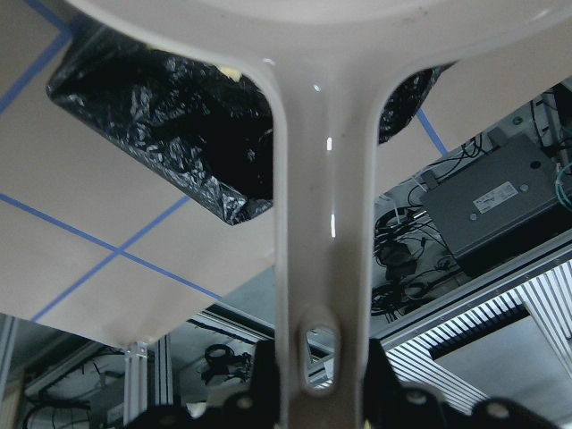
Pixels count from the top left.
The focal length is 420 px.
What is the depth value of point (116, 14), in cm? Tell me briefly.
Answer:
Point (116, 14) lies at roughly 11.7 centimetres from the camera.
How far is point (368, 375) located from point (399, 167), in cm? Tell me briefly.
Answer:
distance from point (368, 375) to point (399, 167) is roughly 54.6 centimetres
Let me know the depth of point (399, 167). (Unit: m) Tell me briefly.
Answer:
Measured from the camera, point (399, 167) is 0.644 metres away.
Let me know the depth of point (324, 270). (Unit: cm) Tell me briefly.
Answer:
Point (324, 270) sits 13.6 centimetres from the camera.
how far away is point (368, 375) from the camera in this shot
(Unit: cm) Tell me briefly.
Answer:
In camera coordinates, point (368, 375) has a depth of 13.4 centimetres.
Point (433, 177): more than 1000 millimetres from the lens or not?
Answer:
yes
